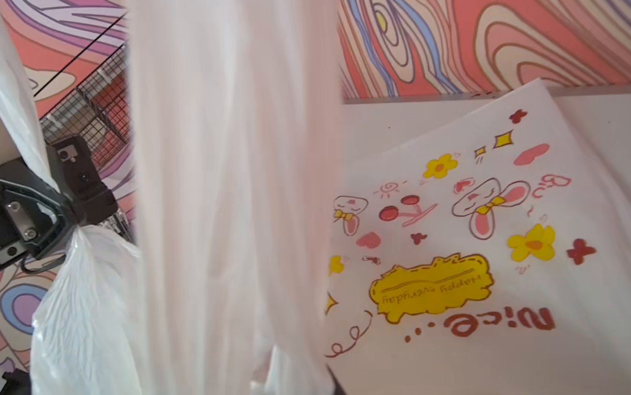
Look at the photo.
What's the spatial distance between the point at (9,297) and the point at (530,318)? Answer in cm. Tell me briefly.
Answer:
The Euclidean distance from the point at (9,297) to the point at (530,318) measures 87.8 centimetres.
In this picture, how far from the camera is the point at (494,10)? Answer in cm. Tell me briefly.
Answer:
The depth of the point at (494,10) is 48.4 centimetres.
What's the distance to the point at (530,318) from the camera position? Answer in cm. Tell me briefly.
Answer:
Measured from the camera, the point at (530,318) is 29.7 centimetres away.
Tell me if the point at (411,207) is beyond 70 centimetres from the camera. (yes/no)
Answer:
no
